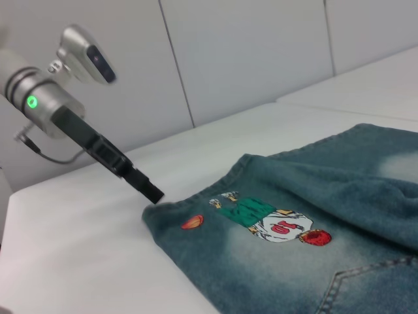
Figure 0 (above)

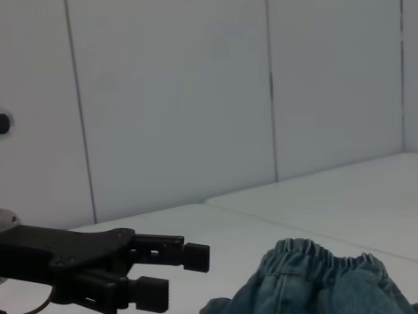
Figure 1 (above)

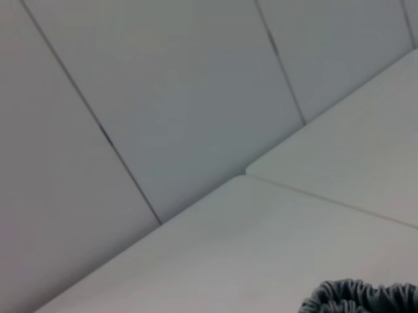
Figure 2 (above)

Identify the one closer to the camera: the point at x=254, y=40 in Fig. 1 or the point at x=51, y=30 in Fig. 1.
the point at x=51, y=30 in Fig. 1

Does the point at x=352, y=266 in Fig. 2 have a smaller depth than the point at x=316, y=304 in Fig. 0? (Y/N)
N

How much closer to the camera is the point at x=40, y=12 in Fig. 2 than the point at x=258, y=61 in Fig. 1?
41.3 centimetres

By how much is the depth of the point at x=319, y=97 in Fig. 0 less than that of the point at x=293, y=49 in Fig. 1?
22.5 centimetres

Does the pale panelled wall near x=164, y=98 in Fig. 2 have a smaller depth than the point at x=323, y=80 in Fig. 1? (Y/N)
Y

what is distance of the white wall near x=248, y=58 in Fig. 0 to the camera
91.1 centimetres

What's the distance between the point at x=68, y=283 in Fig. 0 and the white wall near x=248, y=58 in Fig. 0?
65.5 centimetres

